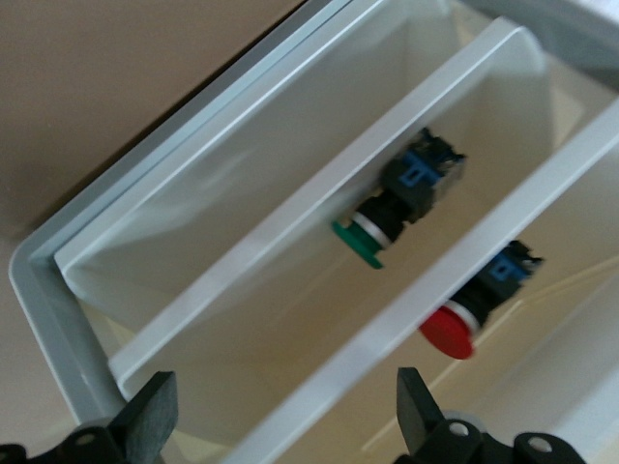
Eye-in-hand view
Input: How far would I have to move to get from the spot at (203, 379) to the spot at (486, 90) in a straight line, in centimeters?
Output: 23.1
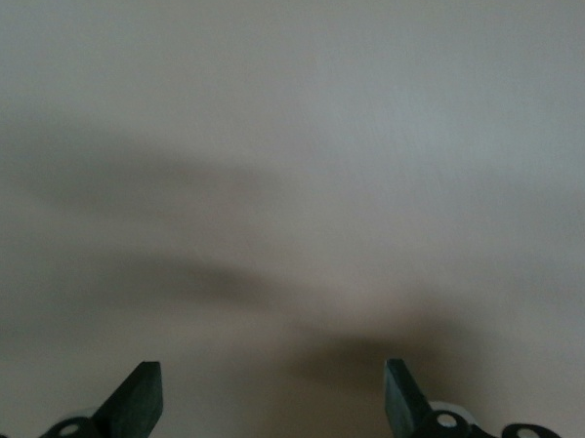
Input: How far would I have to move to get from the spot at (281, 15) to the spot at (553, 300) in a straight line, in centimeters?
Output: 27.9
